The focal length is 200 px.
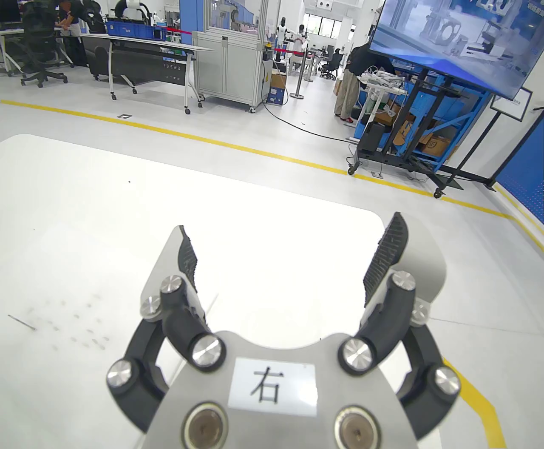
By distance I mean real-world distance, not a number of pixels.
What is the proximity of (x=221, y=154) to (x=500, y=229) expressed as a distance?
2.73 metres

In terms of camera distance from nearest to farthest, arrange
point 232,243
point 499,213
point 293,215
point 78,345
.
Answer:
point 78,345 < point 232,243 < point 293,215 < point 499,213

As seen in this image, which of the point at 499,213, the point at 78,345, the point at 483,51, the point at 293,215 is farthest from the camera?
the point at 499,213

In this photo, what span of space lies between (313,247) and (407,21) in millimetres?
2220

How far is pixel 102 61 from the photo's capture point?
8.380 feet

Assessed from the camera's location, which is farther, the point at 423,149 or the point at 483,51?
the point at 423,149

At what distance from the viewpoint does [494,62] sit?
1554 mm

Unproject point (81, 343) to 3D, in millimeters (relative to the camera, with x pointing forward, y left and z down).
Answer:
(213, 243, 158)

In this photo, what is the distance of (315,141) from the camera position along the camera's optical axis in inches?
101.30

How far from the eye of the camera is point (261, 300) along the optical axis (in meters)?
0.30

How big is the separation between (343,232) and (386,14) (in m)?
2.13

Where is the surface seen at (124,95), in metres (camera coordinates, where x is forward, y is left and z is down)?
(2.646, 2.216, -1.636)

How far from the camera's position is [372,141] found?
7.105ft

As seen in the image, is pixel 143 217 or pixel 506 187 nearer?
pixel 143 217

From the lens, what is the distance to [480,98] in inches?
82.70

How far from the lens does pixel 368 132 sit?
209.7 centimetres

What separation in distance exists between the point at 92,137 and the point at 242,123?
1597 mm

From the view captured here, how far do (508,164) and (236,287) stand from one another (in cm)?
343.3

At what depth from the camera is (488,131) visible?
215.9 cm

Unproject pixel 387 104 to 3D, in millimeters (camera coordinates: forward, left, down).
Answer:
(2806, -1457, -1487)

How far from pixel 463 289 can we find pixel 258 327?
1569mm

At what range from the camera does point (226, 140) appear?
85.74 inches

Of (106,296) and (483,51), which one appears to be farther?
(483,51)
